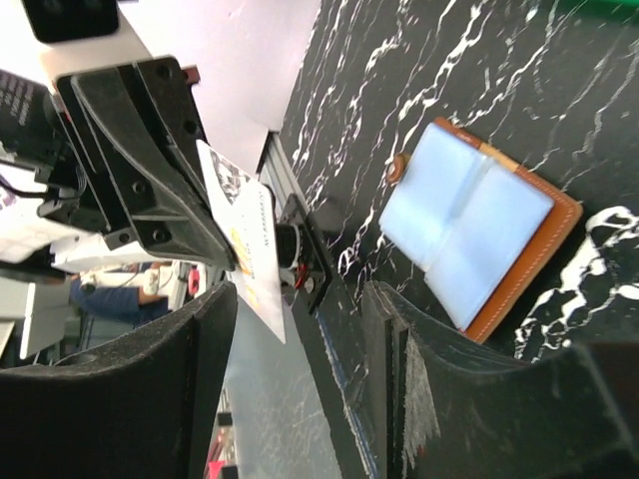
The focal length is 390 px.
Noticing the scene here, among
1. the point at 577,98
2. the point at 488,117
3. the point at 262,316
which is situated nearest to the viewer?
the point at 262,316

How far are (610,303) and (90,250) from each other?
20.34 inches

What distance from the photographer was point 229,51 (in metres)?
0.63

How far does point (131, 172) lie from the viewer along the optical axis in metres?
0.21

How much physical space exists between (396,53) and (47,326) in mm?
976

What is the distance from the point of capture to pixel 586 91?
212mm

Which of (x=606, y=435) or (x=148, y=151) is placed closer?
(x=606, y=435)

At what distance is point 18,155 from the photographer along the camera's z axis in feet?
0.82

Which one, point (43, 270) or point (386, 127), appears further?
point (43, 270)

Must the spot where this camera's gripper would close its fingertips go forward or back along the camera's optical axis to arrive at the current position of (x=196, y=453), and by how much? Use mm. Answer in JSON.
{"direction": "back", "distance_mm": 57}

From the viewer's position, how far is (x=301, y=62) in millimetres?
664

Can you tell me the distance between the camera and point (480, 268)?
23.9cm

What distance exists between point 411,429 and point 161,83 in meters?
0.20

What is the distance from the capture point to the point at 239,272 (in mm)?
189

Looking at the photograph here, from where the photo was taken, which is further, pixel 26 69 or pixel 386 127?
pixel 26 69

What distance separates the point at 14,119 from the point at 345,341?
33.3cm

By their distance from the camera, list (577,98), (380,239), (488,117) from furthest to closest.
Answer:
(380,239) → (488,117) → (577,98)

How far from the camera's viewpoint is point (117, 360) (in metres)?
0.07

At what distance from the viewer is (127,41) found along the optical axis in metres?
0.22

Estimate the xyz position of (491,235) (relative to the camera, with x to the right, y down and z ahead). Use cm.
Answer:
(10.3, -0.5, 23.6)

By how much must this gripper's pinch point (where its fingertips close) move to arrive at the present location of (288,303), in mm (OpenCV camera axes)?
(-39, 72, 427)

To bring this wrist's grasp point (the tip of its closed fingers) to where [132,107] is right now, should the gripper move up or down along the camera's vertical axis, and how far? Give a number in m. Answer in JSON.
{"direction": "up", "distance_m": 0.086}

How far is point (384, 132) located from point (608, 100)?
0.21m

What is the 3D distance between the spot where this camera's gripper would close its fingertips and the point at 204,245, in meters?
0.07

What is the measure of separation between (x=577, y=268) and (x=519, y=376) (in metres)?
0.20

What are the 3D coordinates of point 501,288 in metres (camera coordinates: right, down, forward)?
(0.103, 0.026, 0.222)

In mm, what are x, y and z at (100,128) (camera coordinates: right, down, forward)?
(-114, -60, 202)
